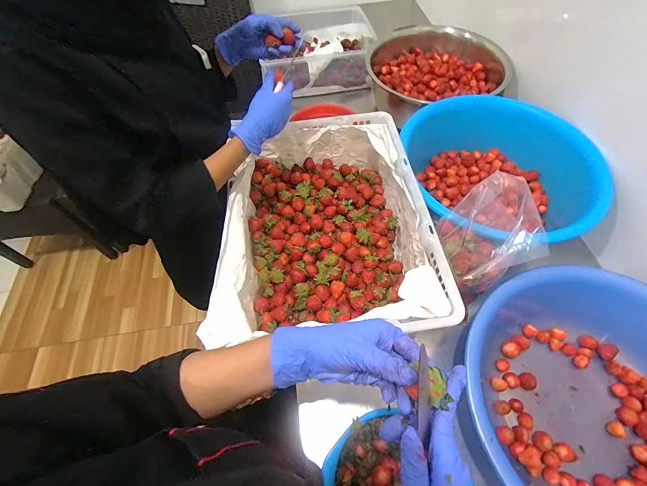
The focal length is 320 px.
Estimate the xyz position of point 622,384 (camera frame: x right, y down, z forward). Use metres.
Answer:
(0.508, 0.241, 0.537)

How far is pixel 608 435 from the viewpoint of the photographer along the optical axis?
0.513m

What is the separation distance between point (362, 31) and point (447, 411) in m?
1.209

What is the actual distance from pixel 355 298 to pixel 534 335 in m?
0.339

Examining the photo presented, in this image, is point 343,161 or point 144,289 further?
point 144,289

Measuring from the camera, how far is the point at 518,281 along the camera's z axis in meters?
0.540

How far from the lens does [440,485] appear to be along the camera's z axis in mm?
229

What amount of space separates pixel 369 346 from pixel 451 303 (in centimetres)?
25.2

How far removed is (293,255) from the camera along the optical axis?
62.5 cm

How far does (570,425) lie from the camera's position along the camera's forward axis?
1.713 ft

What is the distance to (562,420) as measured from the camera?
0.527 meters

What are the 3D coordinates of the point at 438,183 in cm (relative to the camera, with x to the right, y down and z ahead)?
(28.0, -14.5, 76.7)

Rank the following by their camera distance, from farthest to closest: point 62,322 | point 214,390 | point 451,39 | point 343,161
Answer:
point 62,322
point 451,39
point 343,161
point 214,390

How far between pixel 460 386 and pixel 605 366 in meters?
0.512

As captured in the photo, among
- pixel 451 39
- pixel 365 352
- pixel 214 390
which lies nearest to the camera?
pixel 365 352

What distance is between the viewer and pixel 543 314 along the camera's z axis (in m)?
0.589

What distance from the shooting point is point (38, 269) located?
149.1cm

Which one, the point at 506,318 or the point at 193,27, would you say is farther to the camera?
the point at 193,27

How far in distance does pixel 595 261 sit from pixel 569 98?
1.559 feet

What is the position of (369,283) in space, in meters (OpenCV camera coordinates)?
(0.088, 0.078, 0.608)

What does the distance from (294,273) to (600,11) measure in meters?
0.958

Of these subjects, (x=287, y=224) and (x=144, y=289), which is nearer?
(x=287, y=224)

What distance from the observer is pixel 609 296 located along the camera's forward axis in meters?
0.549
